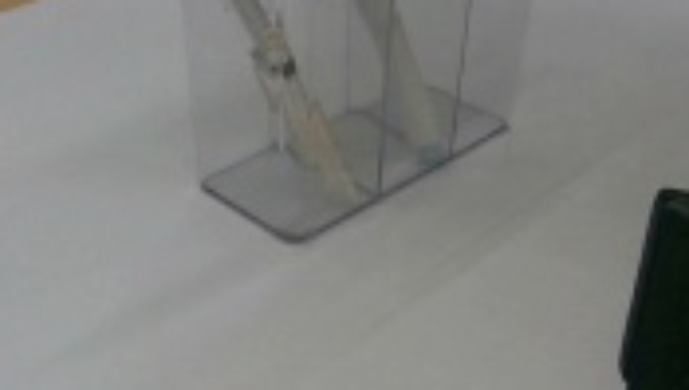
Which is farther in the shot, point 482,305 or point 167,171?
point 167,171

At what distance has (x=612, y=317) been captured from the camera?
28.0 centimetres

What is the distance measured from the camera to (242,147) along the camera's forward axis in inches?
12.13

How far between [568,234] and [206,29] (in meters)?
0.146

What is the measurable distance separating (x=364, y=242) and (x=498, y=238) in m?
0.047

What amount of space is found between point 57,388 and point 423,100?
16.6 cm

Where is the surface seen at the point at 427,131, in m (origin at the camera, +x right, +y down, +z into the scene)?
(0.030, -0.023, 0.336)

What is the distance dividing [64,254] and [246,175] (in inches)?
2.84

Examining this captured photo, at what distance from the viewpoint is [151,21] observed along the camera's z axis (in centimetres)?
48.3

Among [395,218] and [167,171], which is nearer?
[395,218]

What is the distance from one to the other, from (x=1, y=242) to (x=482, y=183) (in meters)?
0.185

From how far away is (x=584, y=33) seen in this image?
466 millimetres

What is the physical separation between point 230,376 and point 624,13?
1.079 ft

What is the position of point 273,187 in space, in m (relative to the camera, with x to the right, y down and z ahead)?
(-0.026, -0.003, 0.307)

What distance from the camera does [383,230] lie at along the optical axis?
31.8 centimetres

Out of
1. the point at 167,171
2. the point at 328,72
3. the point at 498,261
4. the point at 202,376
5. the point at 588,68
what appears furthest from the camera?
the point at 588,68

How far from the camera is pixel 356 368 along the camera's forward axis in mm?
257

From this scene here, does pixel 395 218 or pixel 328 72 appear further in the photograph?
pixel 395 218

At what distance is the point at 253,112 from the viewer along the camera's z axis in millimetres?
295

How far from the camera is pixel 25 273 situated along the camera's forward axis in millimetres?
290

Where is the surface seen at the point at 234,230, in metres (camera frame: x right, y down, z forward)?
(-0.041, 0.013, 0.316)

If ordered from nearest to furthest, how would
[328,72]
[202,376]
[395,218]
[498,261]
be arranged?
[202,376] < [328,72] < [498,261] < [395,218]

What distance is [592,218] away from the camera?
32.6 centimetres
